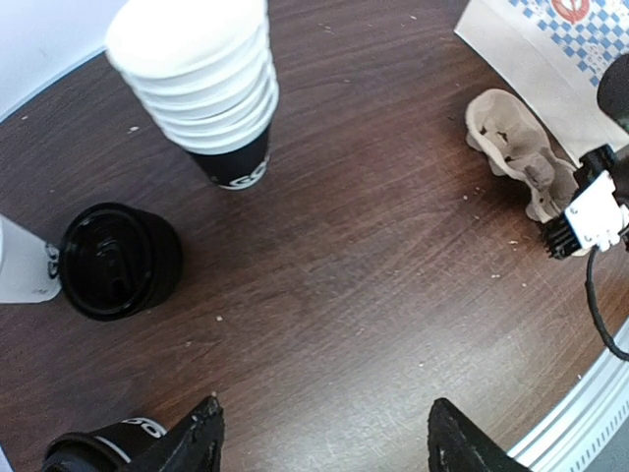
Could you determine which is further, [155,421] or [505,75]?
[505,75]

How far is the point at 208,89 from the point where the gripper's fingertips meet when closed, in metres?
0.16

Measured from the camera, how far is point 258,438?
0.878ft

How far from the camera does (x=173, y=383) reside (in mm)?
271

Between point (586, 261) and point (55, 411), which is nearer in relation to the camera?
point (55, 411)

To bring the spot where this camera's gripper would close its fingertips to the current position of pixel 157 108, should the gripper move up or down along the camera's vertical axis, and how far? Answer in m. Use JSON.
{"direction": "up", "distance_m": 0.130}

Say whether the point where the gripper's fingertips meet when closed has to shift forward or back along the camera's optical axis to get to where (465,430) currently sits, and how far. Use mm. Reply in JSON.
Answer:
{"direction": "back", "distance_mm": 23}

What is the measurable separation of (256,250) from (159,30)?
8.23 inches

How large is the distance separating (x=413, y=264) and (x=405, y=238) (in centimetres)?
2.6

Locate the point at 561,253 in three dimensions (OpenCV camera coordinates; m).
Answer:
(0.197, 0.006, 0.225)

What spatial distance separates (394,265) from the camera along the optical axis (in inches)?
12.38

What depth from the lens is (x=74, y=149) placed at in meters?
0.31

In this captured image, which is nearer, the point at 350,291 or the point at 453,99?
the point at 350,291

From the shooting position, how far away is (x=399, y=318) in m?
0.30

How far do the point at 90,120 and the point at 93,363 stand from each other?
0.28 m

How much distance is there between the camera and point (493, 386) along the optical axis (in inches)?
11.63

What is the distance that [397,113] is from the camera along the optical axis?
353mm

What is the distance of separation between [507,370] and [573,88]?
0.35 metres

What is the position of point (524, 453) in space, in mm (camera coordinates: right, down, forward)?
(230, 238, 279)

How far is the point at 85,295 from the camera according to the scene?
20.7cm

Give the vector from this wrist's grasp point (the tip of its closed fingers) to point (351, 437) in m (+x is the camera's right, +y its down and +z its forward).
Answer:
(0.025, 0.126, 0.182)

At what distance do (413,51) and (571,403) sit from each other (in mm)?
496

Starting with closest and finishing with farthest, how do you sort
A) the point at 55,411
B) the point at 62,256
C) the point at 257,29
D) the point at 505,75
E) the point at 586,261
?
the point at 257,29 < the point at 62,256 < the point at 55,411 < the point at 586,261 < the point at 505,75

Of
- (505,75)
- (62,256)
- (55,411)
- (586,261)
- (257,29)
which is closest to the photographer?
(257,29)

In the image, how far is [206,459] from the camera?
0.08 m

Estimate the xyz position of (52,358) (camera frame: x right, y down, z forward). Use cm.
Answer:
(-29.0, 12.1, 25.9)

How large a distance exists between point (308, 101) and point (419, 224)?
0.18m
